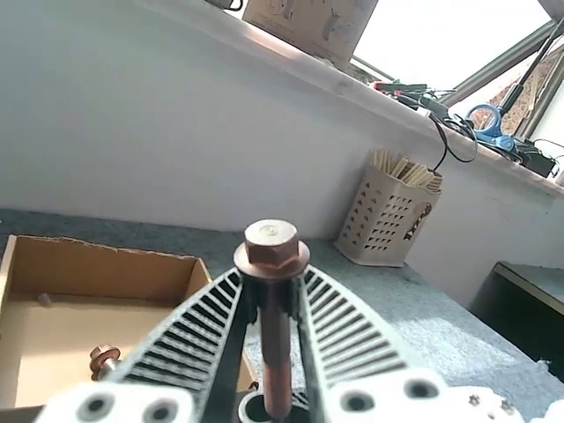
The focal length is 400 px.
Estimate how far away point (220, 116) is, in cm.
48.4
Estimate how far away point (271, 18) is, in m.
0.48
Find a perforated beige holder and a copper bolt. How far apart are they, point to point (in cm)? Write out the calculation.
Perforated beige holder: at (389, 211), depth ≈ 60.0 cm
Copper bolt: at (270, 256), depth ≈ 11.1 cm
Gap across the image ≈ 16.5 cm
Depth gap = 60.0 - 11.1 = 48.9 cm
Total distance = √(gap across the image² + depth gap²) = √(16.5² + 48.9²) = 51.6 cm
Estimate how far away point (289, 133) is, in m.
0.54
